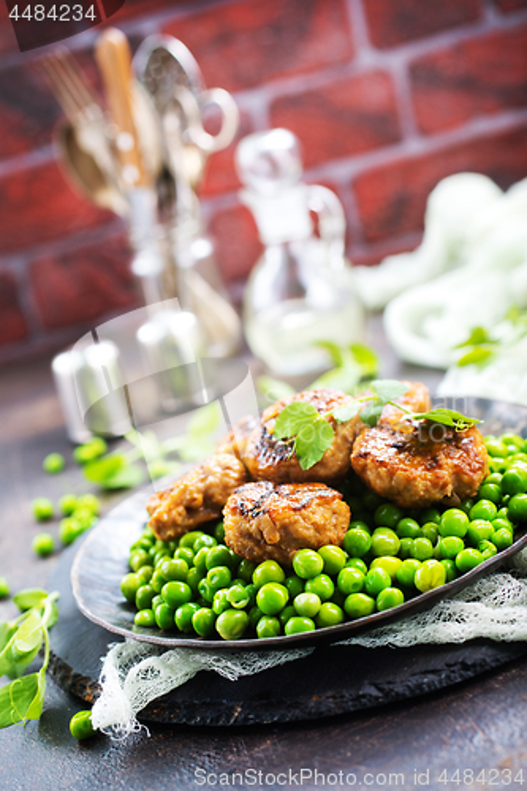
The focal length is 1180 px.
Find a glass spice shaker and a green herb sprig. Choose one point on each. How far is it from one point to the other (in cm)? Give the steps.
Glass spice shaker: at (293, 261), depth ~ 78.5 cm
Green herb sprig: at (322, 432), depth ~ 49.1 cm
Offset in the image plane ~ 10.5 cm
Depth offset = 78.5 - 49.1 = 29.4 cm
Total distance = sqrt(offset in the image plane**2 + depth offset**2) = sqrt(10.5**2 + 29.4**2) = 31.2 cm
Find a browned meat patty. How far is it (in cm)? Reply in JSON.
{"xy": [420, 462], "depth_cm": 48.2}
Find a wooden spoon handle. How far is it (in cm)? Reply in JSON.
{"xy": [121, 102], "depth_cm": 83.0}
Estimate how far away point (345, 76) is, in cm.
100.4
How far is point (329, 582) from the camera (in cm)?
45.9
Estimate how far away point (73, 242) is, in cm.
105.4
